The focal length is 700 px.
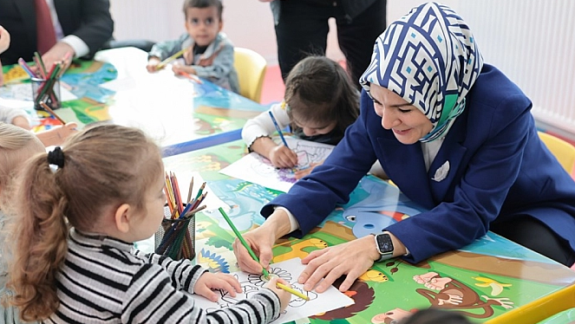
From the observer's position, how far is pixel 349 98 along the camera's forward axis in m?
2.13

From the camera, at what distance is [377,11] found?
2.56m

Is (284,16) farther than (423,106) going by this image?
Yes

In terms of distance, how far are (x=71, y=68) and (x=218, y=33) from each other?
0.65 meters

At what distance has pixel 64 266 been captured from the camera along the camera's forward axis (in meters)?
1.14

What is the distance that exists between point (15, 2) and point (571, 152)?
2.28 m

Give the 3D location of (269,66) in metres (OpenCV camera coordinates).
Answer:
(-0.14, -0.72, 5.28)

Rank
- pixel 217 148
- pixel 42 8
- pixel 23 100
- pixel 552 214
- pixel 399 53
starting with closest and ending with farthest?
pixel 399 53 → pixel 552 214 → pixel 217 148 → pixel 23 100 → pixel 42 8

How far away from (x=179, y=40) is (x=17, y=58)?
70 cm

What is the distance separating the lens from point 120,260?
114 cm

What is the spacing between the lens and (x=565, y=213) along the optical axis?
1.79 m

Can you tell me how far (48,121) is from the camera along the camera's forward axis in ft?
7.58

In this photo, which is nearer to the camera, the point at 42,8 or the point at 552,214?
the point at 552,214

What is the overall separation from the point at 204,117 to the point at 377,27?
73cm

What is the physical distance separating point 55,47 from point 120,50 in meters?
0.29

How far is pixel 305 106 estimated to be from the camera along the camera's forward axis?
2.08 meters

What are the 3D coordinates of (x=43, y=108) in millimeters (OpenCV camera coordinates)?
(-836, -183, 2397)

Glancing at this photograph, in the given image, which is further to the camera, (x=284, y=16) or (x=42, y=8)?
(x=42, y=8)

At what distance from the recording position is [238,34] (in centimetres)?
511

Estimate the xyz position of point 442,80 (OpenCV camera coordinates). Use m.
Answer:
(0.33, -0.17, 1.48)

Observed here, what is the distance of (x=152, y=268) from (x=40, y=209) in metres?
0.20

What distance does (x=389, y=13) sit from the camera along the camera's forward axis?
17.0ft

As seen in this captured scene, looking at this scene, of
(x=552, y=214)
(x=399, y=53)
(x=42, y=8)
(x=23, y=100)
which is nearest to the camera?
(x=399, y=53)
